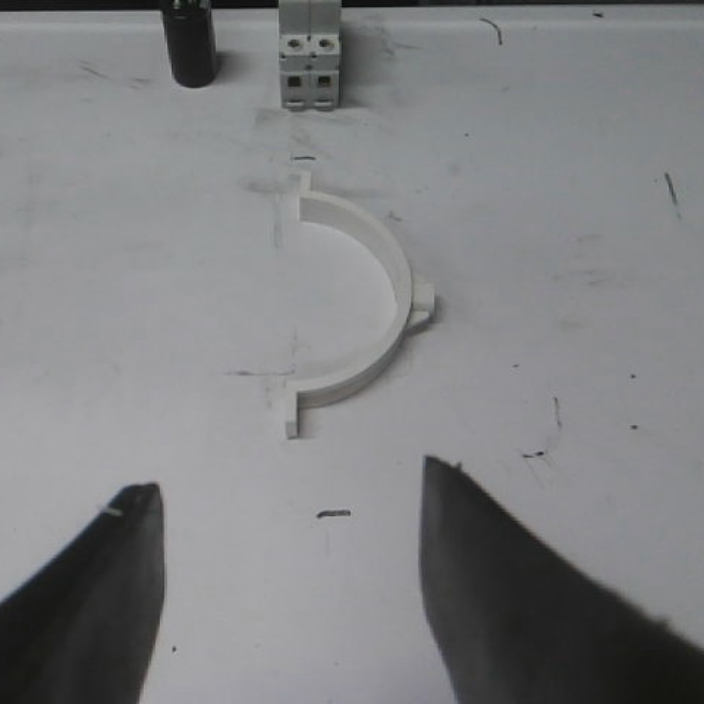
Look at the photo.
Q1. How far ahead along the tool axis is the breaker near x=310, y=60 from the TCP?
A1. 13.8 in

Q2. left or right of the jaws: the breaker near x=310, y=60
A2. Right

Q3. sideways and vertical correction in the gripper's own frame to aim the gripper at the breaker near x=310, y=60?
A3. 0.4 in right, 2.8 in up

